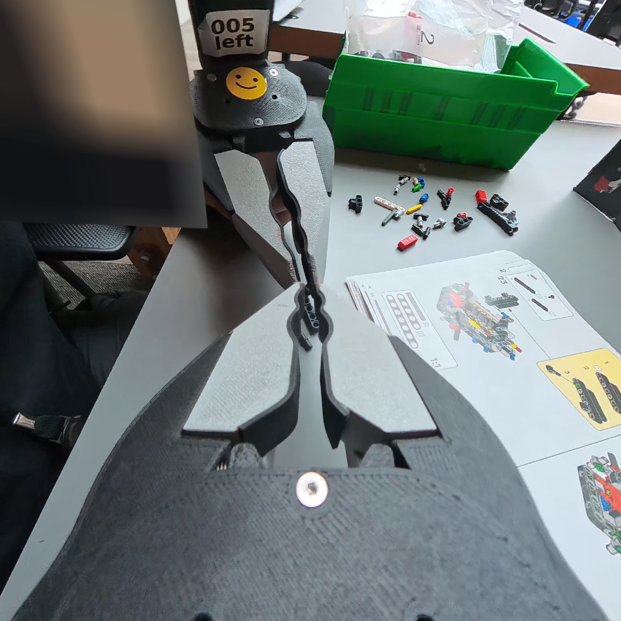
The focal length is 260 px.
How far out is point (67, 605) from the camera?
3.7cm

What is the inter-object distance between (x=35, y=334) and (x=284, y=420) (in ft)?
0.862

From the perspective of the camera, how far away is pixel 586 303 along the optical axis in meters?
0.250

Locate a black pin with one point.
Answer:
(305, 341)

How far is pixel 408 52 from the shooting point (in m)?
0.345

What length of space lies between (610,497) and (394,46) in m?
0.498

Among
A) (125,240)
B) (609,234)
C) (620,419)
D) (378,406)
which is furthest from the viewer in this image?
(609,234)

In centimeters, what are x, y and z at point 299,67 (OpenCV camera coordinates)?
(-2.1, -49.6, 53.2)

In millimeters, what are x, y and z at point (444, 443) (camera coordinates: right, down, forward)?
(32, 31, 62)

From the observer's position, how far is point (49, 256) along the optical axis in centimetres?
26.5

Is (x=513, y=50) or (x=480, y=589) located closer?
(x=480, y=589)

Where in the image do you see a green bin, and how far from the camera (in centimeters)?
(437, 111), 32.8 centimeters

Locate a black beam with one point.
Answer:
(310, 312)

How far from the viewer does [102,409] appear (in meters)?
0.173

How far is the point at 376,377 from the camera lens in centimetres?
7.9

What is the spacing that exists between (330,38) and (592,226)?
1.572 ft

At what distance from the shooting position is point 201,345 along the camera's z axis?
0.665 feet

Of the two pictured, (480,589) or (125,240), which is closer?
(480,589)

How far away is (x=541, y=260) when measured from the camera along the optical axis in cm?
28.0

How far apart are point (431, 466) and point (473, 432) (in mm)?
16
